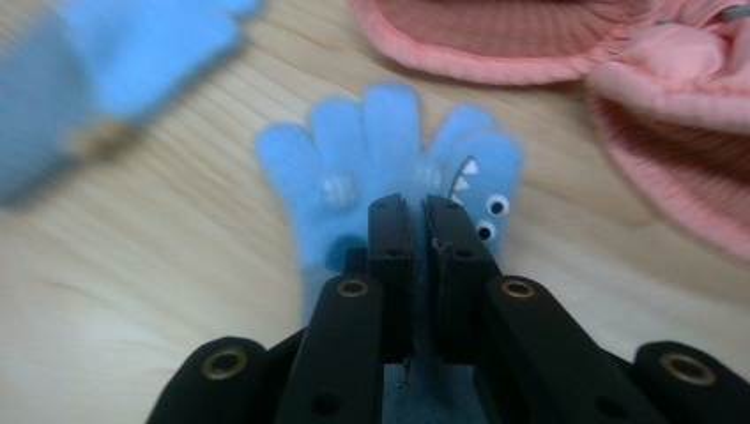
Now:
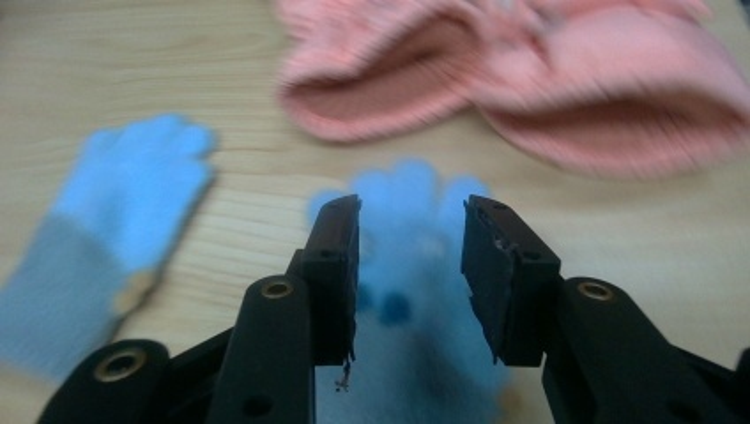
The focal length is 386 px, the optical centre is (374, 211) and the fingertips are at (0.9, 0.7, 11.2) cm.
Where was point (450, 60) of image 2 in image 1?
[584, 12]
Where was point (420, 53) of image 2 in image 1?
out of view
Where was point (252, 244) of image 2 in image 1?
[245, 140]
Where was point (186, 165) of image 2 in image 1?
[219, 21]
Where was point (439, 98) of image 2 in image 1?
[545, 57]
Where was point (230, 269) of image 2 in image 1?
[210, 158]
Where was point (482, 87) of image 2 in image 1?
[608, 62]
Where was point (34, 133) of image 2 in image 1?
out of view
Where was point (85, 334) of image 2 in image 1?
[17, 159]
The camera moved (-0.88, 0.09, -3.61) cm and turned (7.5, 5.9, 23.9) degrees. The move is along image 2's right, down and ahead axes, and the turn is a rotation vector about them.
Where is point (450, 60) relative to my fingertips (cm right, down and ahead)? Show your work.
Match in image 1: (584, 12)
Lens distortion: small
With the camera's turn undone = (584, 12) rotated by (-7.5, -5.9, -23.9) degrees = (447, 25)
Disparity in y = 25 − 60 = -35 px
Pixels from centre = 25 − 211 = -186 px
Depth = (focal length × move down − pixels from centre × move ahead) ÷ disparity = (386 × 0.09 − (-186) × (-3.61)) ÷ (-35) = (34.74 − 671.46) ÷ (-35) = -636.72 ÷ (-35) = 18.2 cm
Right of the camera = (x − centre x) × depth ÷ focal length = (450 − 374) × 18.2 ÷ 386 = 3.6 cm
Down from the camera = (y − centre y) × depth ÷ focal length = (60 − 211) × 18.2 ÷ 386 = -7.1 cm
From the fingertips = (right, down, depth) − fingertips = (3.6, -7.1, 18.2) − (0.9, 0.7, 11.2) = (2.7, -7.8, 7.0) cm
Would closing now pinch that exact spot? no
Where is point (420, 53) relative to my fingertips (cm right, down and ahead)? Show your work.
Match in image 1: out of view, so can't triangulate
Depth ≈ 17.1 cm
Right of the camera = (x − centre x) × depth ÷ focal length = (420 − 374) × 17.1 ÷ 386 = 2.0 cm
Down from the camera = (y − centre y) × depth ÷ focal length = (53 − 211) × 17.1 ÷ 386 = -7.0 cm
From the fingertips = (right, down, depth) − fingertips = (2.0, -7.0, 17.1) − (0.9, 0.7, 11.2) = (1.1, -7.7, 5.9) cm
Would closing now pinch that exact spot? no
